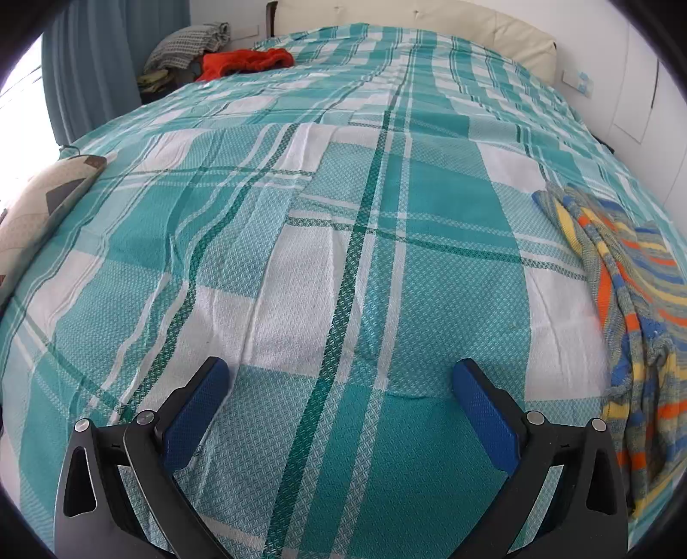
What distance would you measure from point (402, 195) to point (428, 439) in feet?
0.432

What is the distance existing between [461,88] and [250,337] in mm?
873

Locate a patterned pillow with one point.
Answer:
(38, 207)

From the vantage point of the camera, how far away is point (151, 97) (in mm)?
1046

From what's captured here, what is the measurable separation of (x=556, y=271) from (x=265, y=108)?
35.6 centimetres

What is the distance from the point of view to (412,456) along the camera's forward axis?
7.4cm

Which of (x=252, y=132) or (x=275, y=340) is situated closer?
(x=275, y=340)

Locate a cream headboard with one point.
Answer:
[429, 25]

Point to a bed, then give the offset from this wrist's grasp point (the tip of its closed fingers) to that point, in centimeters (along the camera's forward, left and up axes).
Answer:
[343,257], offset (-0.9, -0.2, 4.7)

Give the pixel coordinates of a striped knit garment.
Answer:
[635, 310]

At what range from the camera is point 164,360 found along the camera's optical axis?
89 mm

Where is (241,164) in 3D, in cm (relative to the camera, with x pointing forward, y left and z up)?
(17.2, 7.3, 8.9)

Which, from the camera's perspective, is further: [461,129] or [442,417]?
[461,129]

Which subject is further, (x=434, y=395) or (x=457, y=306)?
(x=457, y=306)

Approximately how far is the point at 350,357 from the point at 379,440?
32 millimetres

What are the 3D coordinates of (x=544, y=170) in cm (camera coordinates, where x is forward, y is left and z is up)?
(19.9, -21.7, 12.1)

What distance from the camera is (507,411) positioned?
62 mm

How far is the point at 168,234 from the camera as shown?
130mm

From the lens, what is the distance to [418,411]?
0.275 feet

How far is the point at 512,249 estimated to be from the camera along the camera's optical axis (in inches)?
5.10

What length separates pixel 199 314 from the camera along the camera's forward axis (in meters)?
0.103
